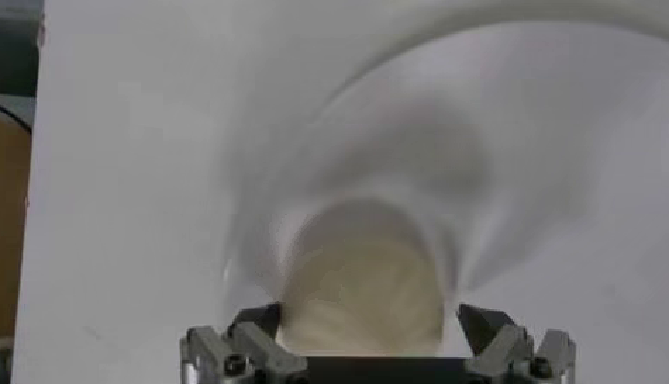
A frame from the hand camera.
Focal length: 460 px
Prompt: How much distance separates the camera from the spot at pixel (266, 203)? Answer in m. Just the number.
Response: 0.232

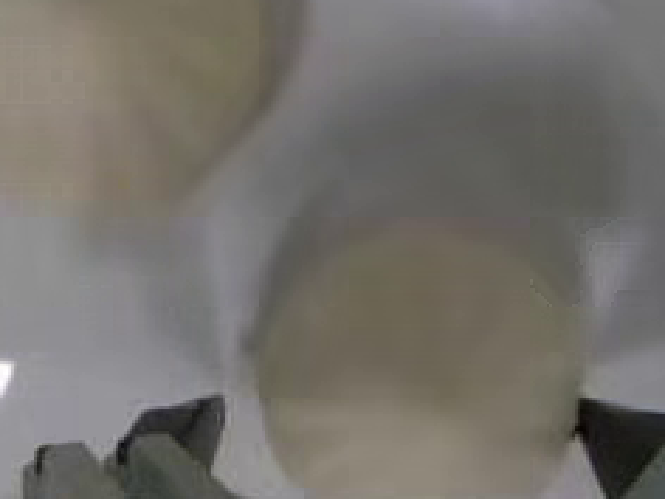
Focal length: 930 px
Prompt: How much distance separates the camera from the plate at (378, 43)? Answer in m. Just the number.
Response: 0.233

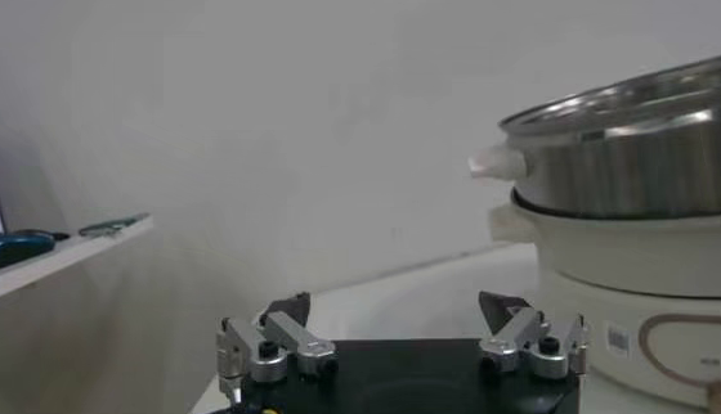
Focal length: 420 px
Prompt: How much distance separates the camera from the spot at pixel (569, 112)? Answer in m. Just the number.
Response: 0.455

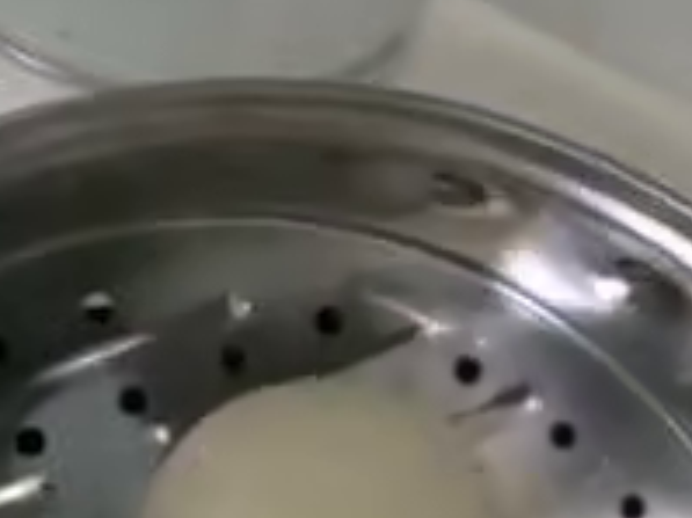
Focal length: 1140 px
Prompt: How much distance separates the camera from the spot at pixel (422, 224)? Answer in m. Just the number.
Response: 0.257

